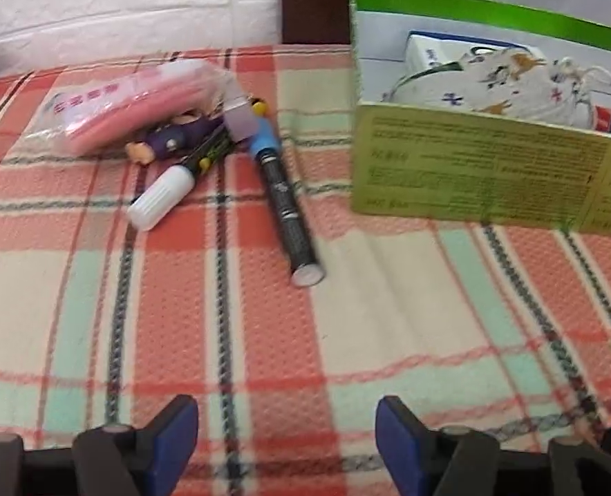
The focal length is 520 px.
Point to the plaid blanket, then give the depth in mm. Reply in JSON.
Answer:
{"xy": [22, 291], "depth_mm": 234}

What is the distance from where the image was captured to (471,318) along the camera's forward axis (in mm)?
225

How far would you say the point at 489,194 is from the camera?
0.856ft

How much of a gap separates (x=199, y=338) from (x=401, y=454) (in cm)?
13.3

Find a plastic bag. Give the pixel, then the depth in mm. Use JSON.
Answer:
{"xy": [133, 104], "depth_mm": 282}

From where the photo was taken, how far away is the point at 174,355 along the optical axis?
21.4 centimetres

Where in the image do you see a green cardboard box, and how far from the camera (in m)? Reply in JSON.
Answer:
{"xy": [540, 187], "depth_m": 0.253}

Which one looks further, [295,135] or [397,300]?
[295,135]

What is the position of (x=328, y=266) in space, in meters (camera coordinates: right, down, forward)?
(0.011, 0.009, 0.249)

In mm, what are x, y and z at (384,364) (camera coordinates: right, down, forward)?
(33, 48, 211)

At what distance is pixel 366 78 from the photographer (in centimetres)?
38.7

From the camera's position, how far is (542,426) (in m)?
0.186

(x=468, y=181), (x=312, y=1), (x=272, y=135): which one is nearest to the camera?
(x=468, y=181)

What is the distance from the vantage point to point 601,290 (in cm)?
24.2

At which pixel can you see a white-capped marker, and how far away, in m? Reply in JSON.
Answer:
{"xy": [174, 187], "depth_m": 0.276}

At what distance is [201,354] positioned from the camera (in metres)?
0.215

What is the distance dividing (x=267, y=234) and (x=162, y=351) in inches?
3.36

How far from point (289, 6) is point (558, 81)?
0.264 meters

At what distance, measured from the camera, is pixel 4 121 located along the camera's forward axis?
356mm

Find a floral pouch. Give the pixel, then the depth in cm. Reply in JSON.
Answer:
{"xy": [499, 83], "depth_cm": 27.2}

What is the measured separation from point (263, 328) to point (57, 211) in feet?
0.491

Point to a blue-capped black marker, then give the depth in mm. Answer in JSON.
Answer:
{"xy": [288, 208], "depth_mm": 262}
